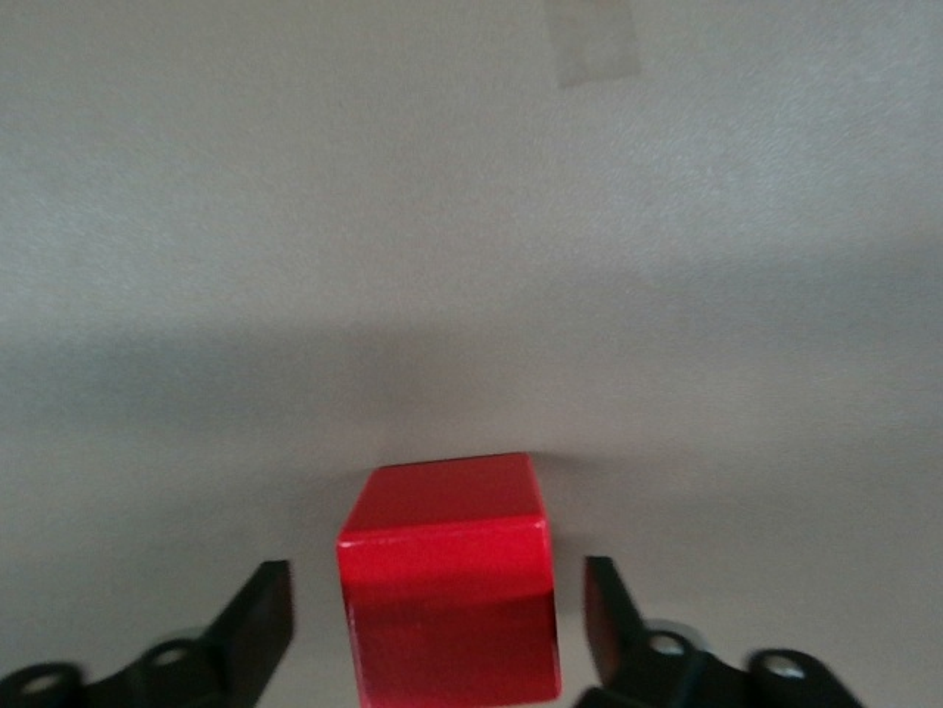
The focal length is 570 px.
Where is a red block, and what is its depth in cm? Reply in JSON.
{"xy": [450, 583], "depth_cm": 13.1}
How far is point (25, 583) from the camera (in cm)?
17.8
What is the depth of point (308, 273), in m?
0.166
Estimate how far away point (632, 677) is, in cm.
9.8
